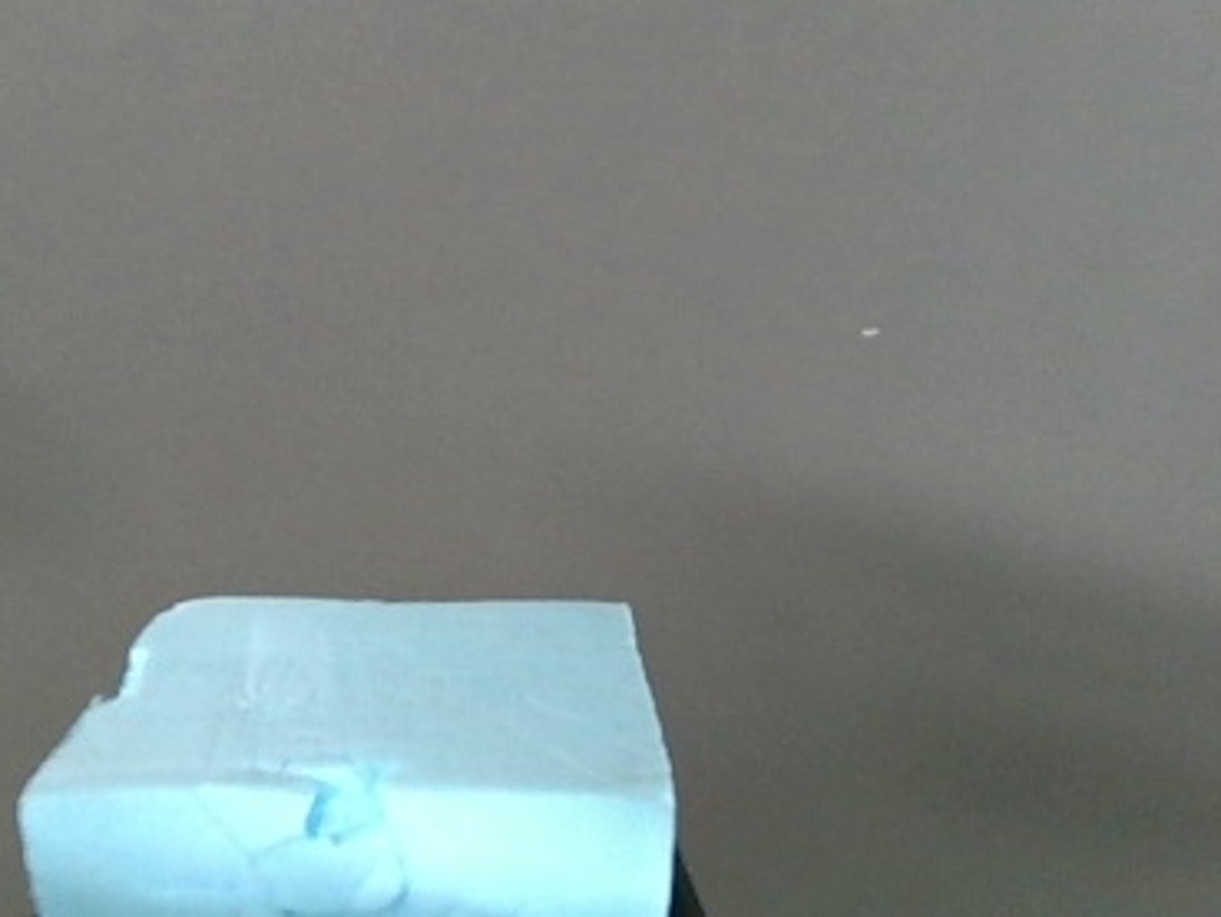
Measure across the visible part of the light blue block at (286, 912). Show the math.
Actual span ≈ 5.8 cm
Endpoints: (38, 912), (663, 912)
Span in pixels = 663 - 38 = 625 px
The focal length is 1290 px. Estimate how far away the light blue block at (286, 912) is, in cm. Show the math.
Depth = focal length * actual span / span in pixels = 1290 * 5.8 / 625 = 12.0 cm
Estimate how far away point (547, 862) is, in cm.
11.7
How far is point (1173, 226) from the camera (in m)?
0.445
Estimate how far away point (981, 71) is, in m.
0.441
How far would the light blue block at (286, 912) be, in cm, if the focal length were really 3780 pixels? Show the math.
Depth = focal length * actual span / span in pixels = 3780 * 5.8 / 625 = 35.1 cm
